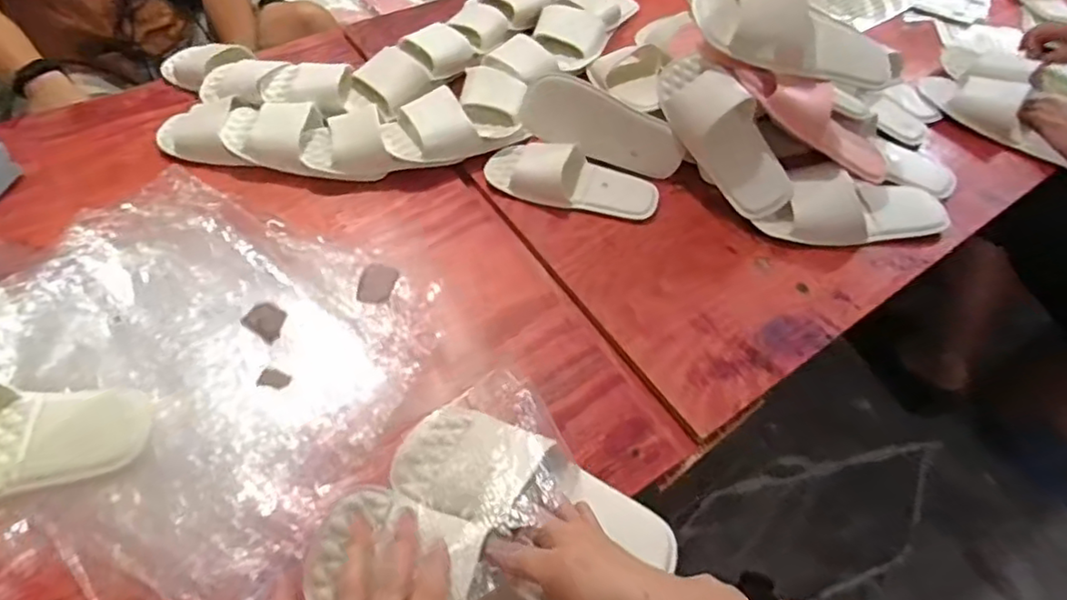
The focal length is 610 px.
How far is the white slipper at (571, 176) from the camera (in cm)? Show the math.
Edges: (486, 163), (659, 192)
Actual size across the line of sight: about 24.0 cm
Size in the image = sqrt((659 - 486)^2 + (192 - 163)^2) = 175 px
Depth = focal length * actual size / size in the image = 610 * 24.0 / 175 = 83.7 cm
